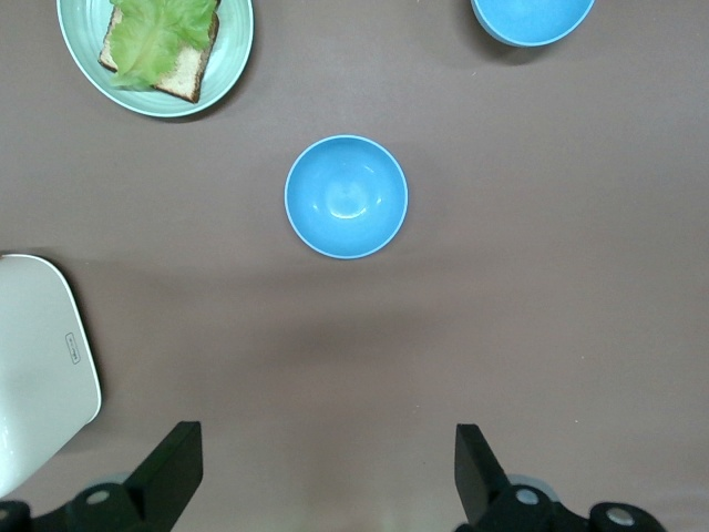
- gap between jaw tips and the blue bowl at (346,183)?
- About 14.7 in.
